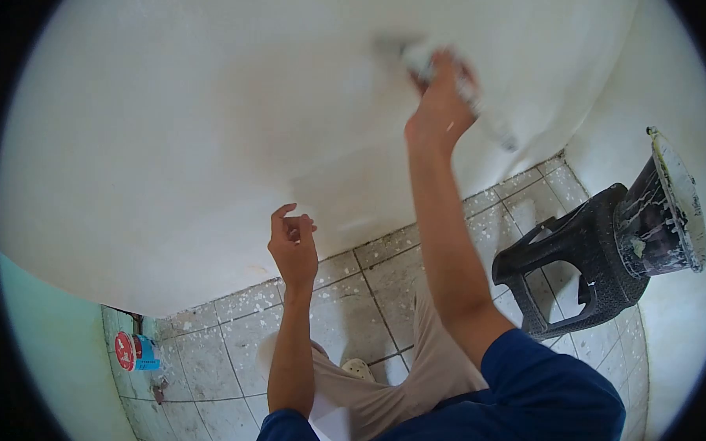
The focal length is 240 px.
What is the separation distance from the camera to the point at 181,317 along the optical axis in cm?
80.3

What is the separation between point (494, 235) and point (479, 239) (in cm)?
6.4

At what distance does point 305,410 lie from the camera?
0.296 m

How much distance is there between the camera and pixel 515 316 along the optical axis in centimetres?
65.4

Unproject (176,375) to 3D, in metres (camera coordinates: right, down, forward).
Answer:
(-0.802, 0.698, 0.687)

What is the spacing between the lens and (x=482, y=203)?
33.55 inches

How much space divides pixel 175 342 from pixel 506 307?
1.350 m

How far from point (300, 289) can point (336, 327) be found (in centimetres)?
46.8

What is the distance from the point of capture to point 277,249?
345 mm

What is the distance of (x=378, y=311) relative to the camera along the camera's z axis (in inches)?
29.44

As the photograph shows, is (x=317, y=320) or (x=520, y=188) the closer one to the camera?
(x=317, y=320)

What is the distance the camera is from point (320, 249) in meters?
0.798

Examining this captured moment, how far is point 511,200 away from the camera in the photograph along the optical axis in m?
0.831

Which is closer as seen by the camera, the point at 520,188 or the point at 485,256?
the point at 485,256

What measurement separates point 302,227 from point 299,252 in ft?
0.124

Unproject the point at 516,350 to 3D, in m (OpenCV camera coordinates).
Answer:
(0.163, 0.135, 0.175)

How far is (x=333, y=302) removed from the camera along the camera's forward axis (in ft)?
2.554

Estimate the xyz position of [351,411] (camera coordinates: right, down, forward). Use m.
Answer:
(-0.007, 0.332, 0.322)

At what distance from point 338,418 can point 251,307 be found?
1.978 ft

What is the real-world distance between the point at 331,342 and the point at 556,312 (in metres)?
0.844
